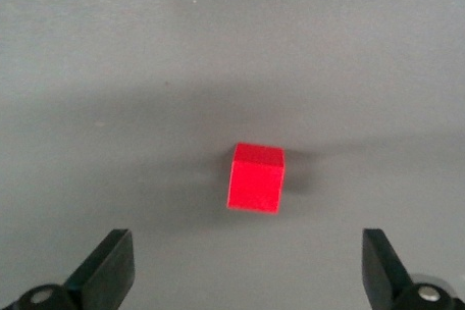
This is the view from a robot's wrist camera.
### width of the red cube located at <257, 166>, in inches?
1.3 in

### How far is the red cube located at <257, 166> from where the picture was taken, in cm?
25.2 cm

